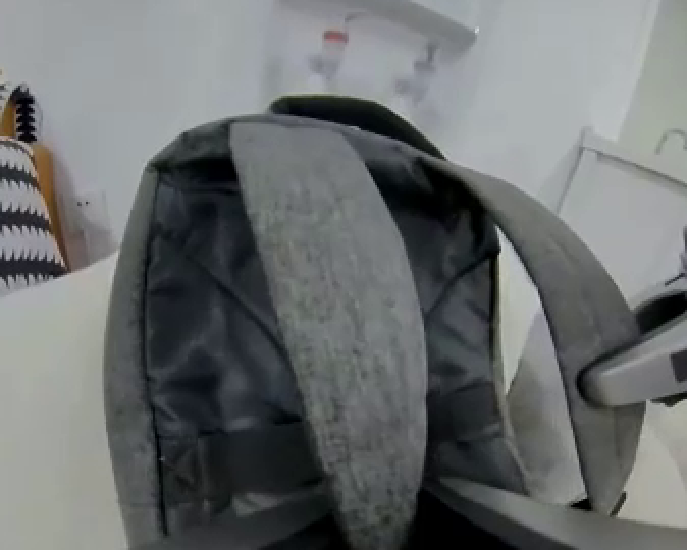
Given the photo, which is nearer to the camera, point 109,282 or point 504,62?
point 109,282

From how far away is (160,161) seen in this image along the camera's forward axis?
17.9 centimetres

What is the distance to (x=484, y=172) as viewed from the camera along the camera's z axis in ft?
2.58

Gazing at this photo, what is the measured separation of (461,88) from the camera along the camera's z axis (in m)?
0.37

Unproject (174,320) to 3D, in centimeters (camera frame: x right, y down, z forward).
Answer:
(-9.9, 2.4, 17.0)

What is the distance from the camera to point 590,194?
841mm

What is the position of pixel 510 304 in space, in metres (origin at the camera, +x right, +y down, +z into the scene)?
(0.205, 0.032, 0.343)

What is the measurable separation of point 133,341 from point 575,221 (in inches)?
47.11

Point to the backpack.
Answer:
(316,328)

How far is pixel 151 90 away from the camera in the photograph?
496mm

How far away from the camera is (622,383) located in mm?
113

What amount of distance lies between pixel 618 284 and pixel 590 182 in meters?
0.36

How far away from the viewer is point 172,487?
141 millimetres

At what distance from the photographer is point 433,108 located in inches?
14.92

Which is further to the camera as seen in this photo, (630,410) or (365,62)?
(365,62)

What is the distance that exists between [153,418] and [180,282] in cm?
8.0

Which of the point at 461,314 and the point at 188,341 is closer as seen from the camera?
the point at 188,341

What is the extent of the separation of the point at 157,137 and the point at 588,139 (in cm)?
118.9
